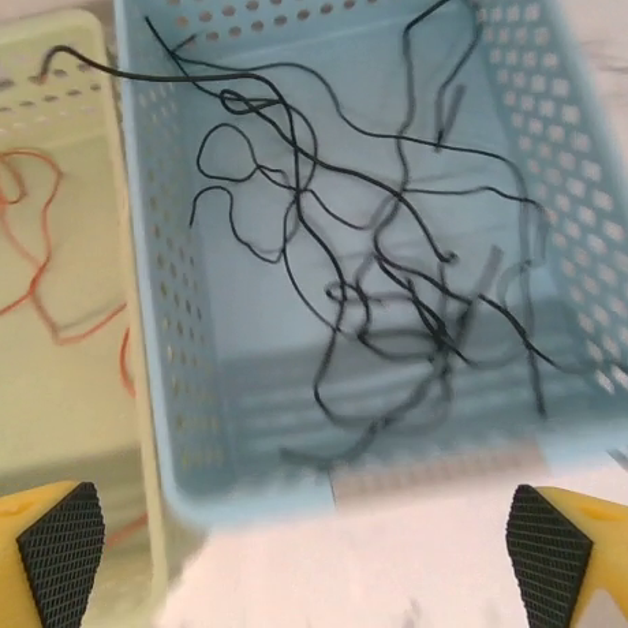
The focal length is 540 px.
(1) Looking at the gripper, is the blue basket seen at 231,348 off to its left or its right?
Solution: left
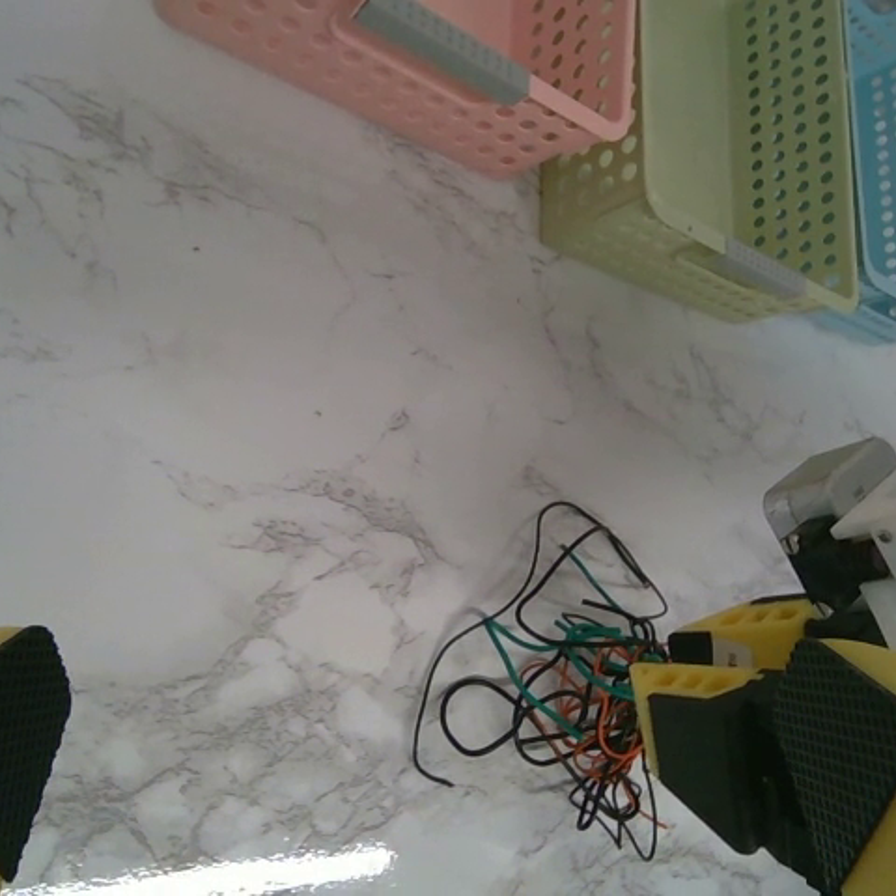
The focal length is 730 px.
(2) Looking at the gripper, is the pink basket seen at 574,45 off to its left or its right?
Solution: right
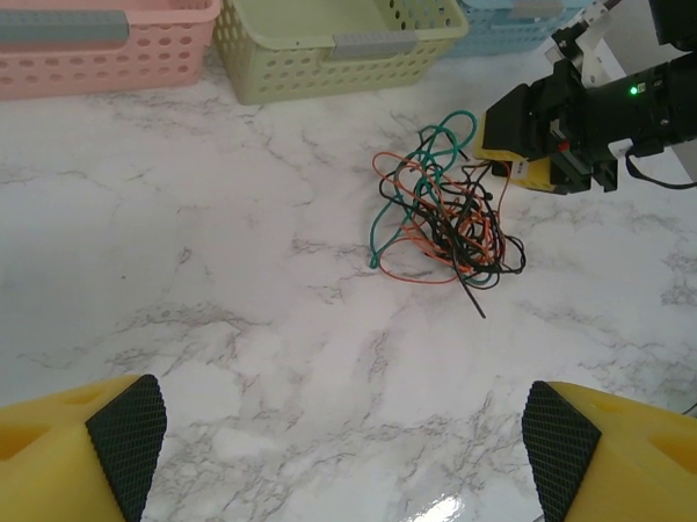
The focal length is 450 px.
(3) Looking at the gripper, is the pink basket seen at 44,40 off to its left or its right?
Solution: left
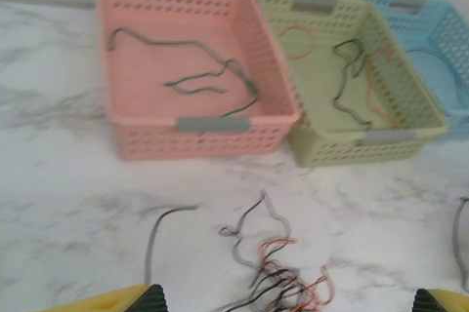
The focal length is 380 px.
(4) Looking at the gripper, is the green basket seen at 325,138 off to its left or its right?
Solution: right
